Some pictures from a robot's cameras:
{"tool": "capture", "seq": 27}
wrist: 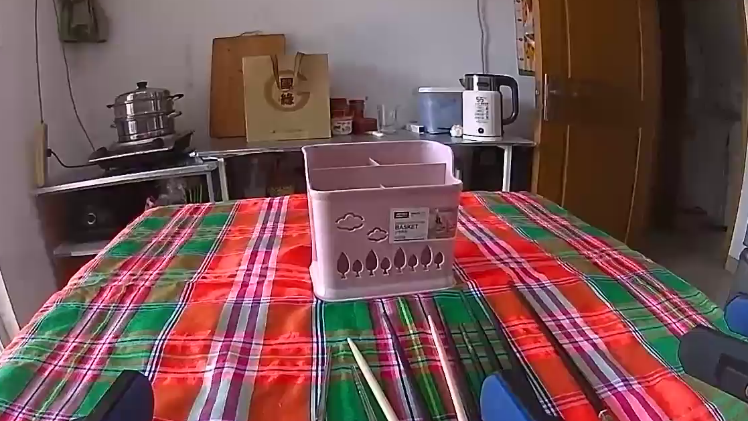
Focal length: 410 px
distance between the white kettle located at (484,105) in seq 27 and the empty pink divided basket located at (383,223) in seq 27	1.13 m
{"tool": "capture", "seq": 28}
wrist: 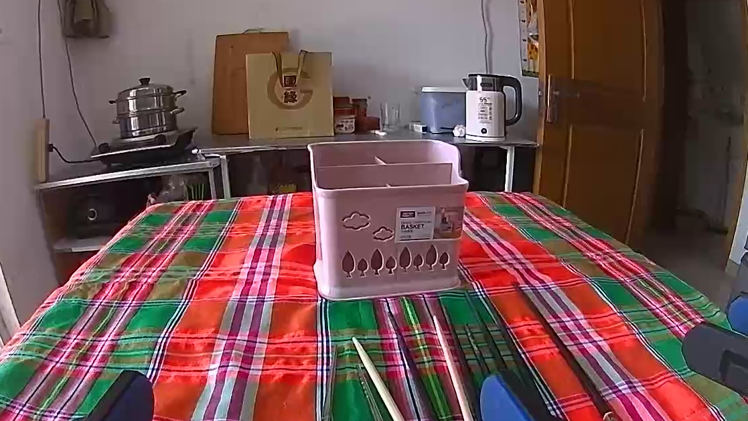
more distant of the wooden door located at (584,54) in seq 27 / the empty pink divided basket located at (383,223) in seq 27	The wooden door
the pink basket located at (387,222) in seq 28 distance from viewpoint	0.38 m
